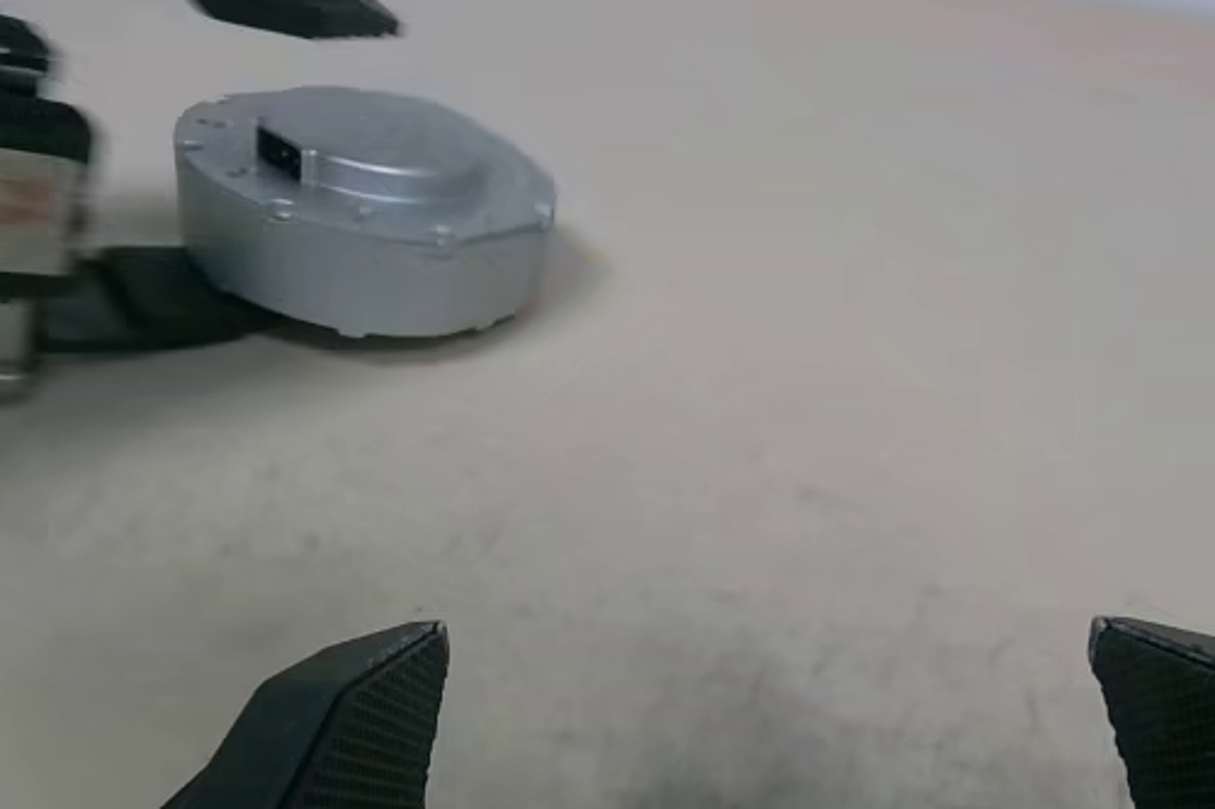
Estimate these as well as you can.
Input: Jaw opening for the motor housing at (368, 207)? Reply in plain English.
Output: Around 8.5 centimetres across.
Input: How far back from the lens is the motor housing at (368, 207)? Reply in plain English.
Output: Around 21.0 centimetres.
